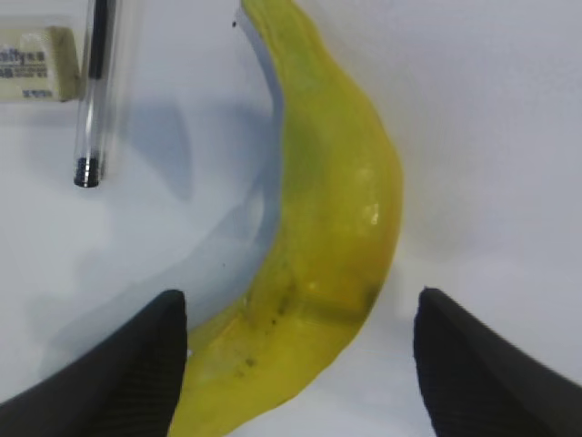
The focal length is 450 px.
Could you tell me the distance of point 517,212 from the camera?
5.57 inches

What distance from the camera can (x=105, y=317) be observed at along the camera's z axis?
18.3cm

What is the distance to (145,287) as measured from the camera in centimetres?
17.5

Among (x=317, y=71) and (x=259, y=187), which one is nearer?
(x=317, y=71)

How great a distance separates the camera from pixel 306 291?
0.119 meters

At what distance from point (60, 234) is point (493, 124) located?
157 mm

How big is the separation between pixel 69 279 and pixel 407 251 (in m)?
0.132

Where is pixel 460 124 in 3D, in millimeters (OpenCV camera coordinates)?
(50, -24, 135)

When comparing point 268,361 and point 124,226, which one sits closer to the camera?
point 268,361

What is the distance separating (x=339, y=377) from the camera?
0.174 m

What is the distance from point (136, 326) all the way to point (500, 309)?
11.9 centimetres

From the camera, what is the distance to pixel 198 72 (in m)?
0.142

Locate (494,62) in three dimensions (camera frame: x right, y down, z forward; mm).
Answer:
(57, -40, 128)

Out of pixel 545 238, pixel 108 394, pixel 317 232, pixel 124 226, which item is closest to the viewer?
pixel 108 394

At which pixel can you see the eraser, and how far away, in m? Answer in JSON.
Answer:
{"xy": [36, 62], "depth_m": 0.137}

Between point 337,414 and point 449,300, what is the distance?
9.5 cm

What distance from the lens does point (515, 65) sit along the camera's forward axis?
0.417ft

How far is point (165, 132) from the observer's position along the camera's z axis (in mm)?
151

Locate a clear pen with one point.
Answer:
[94, 91]
